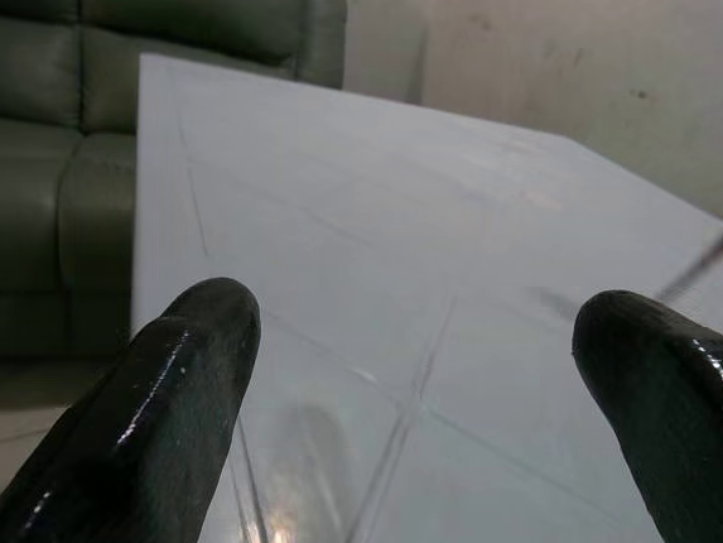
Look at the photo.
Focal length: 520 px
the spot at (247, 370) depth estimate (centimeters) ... 9.8
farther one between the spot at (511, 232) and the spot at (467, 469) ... spot at (511, 232)
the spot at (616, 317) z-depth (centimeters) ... 8.8
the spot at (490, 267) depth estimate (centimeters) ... 33.3
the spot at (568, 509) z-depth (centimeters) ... 16.9
